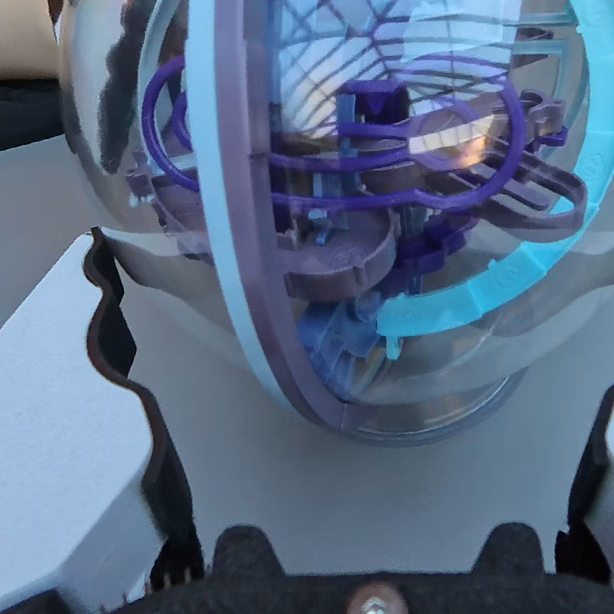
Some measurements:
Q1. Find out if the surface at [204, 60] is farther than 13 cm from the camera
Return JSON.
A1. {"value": false}

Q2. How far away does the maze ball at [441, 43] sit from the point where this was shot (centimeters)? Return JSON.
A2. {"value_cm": 8.2}

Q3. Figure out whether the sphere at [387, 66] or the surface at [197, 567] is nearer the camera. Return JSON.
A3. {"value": "sphere at [387, 66]"}

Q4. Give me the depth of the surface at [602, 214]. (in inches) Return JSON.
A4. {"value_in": 3.6}

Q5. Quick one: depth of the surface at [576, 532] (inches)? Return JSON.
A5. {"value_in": 6.3}

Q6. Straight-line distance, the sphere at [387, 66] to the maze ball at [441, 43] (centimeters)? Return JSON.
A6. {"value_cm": 1.0}

